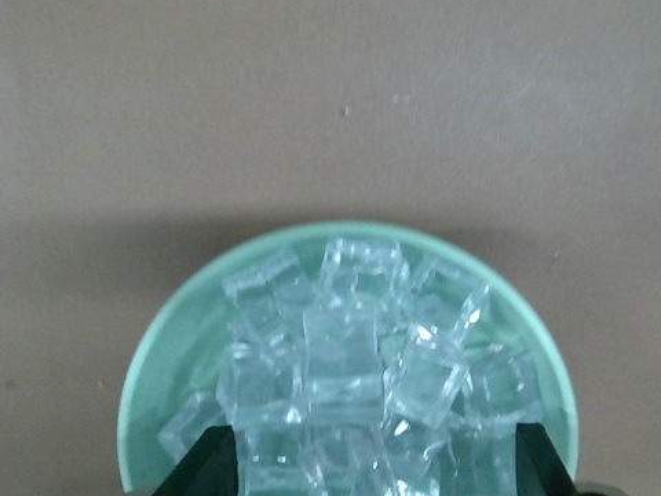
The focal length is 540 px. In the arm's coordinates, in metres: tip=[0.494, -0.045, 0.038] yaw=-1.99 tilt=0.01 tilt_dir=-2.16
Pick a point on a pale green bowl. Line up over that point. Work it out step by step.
Pale green bowl: pixel (179, 347)
Spot straight below the gripper: (376, 428)
Offset right in the picture ≈ -0.058 m
Offset up in the picture ≈ 0.031 m
Picture right, in the arm's axes = (cos(yaw), sin(yaw)) = (cos(-1.99), sin(-1.99)) = (-0.407, -0.913)
Picture up, in the arm's axes = (-sin(yaw), cos(yaw)) = (0.913, -0.407)
Move = offset right * picture right + offset up * picture up = -0.058 * (-0.407, -0.913) + 0.031 * (0.913, -0.407) = (0.052, 0.040) m
New position = tip + move = (0.494, -0.045) + (0.052, 0.040) = (0.546, -0.005) m
Distance to move = sqrt(0.052^2 + 0.040^2) = 0.066 m
Lined up to begin with (within 0.02 m)? 0.066 >= 0.02, so no
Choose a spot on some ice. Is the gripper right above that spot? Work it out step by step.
Ice: pixel (201, 412)
Spot straight below the gripper: (376, 428)
Offset right in the picture ≈ -0.055 m
Offset up in the picture ≈ 0.008 m
Picture right, in the arm's axes = (cos(yaw), sin(yaw)) = (cos(-1.99), sin(-1.99)) = (-0.407, -0.913)
Picture up, in the arm's axes = (-sin(yaw), cos(yaw)) = (0.913, -0.407)
Move = offset right * picture right + offset up * picture up = -0.055 * (-0.407, -0.913) + 0.008 * (0.913, -0.407) = (0.030, 0.047) m
New position = tip + move = (0.494, -0.045) + (0.030, 0.047) = (0.524, 0.002) m
Distance to move = sqrt(0.030^2 + 0.047^2) = 0.056 m
Lined up (within 0.02 m)? 0.056 >= 0.02, so no
